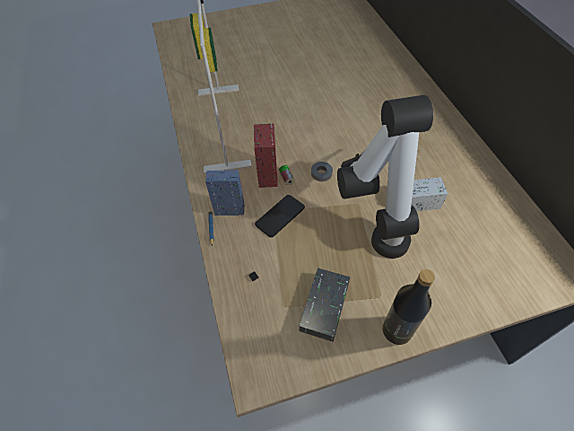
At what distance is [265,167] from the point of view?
126.5cm

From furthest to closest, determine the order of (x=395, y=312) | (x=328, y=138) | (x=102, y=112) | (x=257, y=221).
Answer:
(x=102, y=112) > (x=328, y=138) > (x=257, y=221) > (x=395, y=312)

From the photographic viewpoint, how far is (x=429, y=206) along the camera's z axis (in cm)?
125.8

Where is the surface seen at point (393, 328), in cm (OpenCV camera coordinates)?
(25.2, 26.7, 98.1)

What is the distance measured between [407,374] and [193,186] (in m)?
1.097

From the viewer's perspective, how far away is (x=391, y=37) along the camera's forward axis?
1825 mm

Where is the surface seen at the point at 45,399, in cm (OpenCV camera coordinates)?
(-93.7, 71.1, 160.1)

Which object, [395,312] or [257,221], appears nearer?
[395,312]

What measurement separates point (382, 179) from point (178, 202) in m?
1.185

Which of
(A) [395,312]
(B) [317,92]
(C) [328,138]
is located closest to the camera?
(A) [395,312]

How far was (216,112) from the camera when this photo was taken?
3.924ft

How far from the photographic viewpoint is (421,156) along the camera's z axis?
1.407 meters

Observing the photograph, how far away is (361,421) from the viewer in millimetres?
1531

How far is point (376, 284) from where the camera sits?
1.134m

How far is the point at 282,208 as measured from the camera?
128.0 centimetres

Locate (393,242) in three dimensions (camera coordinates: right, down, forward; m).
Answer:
(0.296, 0.076, 1.152)

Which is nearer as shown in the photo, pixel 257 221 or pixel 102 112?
pixel 257 221

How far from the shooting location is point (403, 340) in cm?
101.3

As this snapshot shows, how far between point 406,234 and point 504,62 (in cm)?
63.7

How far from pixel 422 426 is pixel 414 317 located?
866 millimetres

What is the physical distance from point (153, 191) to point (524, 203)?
5.603 feet

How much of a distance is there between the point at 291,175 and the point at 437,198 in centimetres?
45.3
